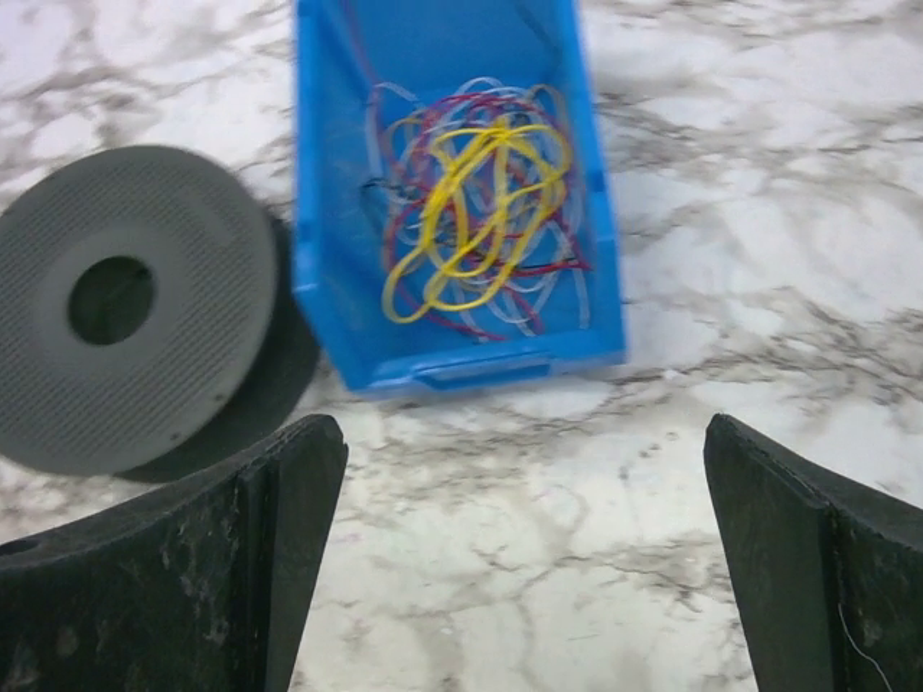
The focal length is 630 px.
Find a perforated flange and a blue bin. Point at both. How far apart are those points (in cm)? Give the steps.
Perforated flange: pixel (117, 291), depth ~ 36.7 cm
Blue bin: pixel (434, 43), depth ~ 39.8 cm
Offset across the image ~ 24.4 cm
Depth offset = 39.8 - 36.7 = 3.1 cm
Distance = sqrt(offset across the image**2 + depth offset**2) = sqrt(24.4**2 + 3.1**2) = 24.6 cm
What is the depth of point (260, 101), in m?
0.462
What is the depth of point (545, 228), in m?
0.395
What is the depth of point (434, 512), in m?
0.367
